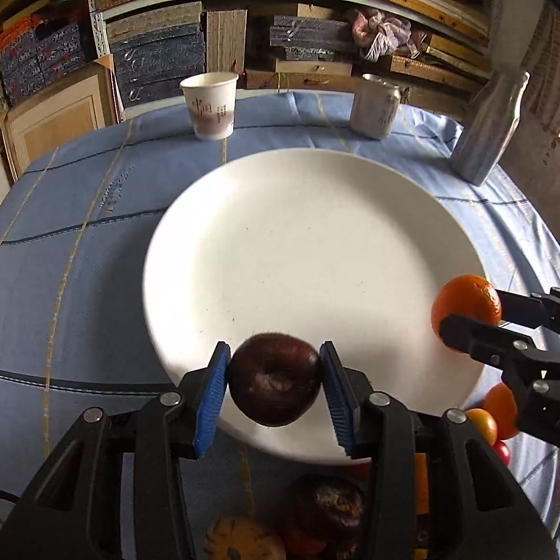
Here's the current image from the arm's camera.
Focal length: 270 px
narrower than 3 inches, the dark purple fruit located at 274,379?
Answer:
yep
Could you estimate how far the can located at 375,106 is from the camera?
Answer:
~11.0 inches
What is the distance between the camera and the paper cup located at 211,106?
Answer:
~10.2 inches
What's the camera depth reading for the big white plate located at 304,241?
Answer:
~8.1 inches
